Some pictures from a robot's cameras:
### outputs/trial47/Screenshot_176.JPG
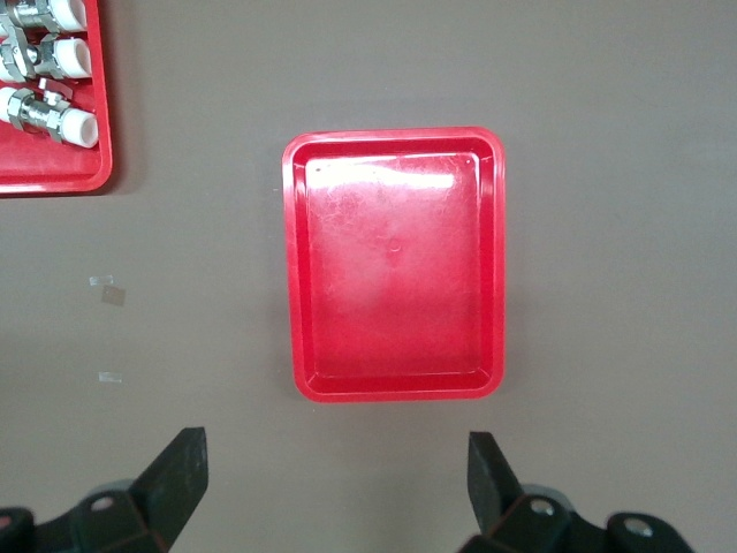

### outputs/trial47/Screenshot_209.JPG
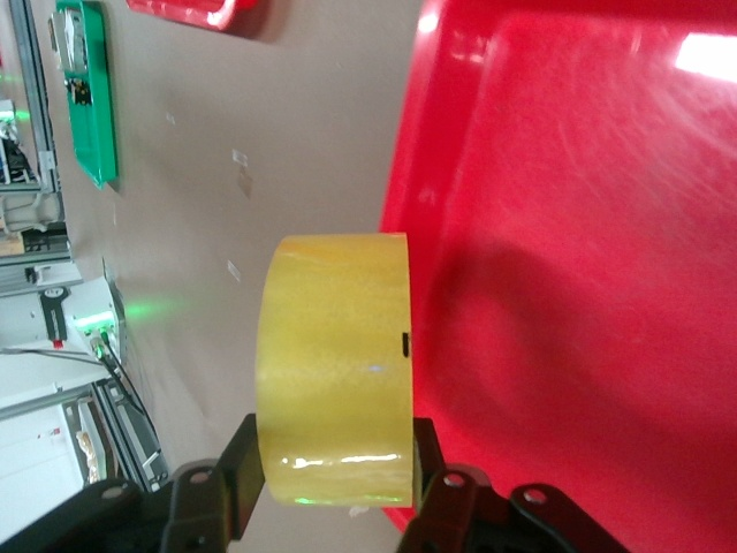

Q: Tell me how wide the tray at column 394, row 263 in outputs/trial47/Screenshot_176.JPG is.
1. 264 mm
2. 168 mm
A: 1. 264 mm
